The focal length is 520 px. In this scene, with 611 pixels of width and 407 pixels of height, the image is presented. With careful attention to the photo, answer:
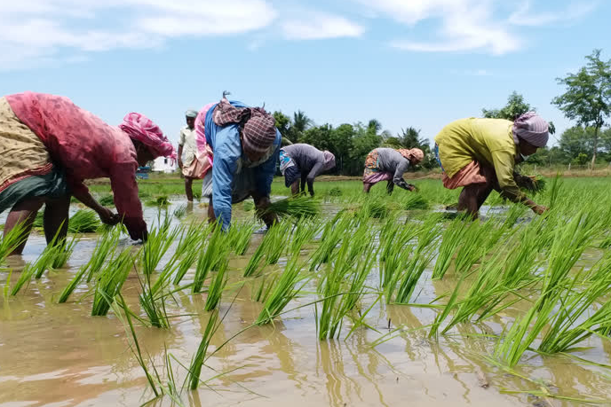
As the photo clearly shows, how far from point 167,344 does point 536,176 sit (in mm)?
4706

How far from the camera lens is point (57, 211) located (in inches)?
126

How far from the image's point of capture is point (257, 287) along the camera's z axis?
2.12m

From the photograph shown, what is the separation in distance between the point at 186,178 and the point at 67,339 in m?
6.94

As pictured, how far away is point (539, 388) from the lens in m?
1.07

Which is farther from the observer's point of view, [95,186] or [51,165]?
[95,186]

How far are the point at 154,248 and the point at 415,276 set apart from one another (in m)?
1.13

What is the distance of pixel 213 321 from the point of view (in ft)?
3.66

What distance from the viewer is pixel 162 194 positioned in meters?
10.4

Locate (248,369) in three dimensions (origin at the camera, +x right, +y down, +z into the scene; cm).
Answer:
(-14, 39, 121)

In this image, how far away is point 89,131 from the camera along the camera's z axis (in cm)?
289

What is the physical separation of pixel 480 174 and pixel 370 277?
8.39 feet

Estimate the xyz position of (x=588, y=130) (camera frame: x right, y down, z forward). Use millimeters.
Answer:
(42457, -10928, 78500)

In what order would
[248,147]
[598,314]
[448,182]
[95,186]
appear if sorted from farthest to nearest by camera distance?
[95,186] > [448,182] > [248,147] > [598,314]

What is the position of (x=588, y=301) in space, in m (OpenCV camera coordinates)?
(0.73, 0.25, 1.35)

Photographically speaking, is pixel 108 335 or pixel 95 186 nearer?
pixel 108 335

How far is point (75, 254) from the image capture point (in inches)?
129

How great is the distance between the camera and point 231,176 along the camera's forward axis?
10.7 ft

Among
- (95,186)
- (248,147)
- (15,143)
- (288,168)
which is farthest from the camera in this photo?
(95,186)

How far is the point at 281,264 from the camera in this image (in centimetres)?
274

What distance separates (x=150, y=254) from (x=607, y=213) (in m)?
3.07

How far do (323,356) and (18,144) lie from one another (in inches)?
91.1

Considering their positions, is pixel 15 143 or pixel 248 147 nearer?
pixel 15 143
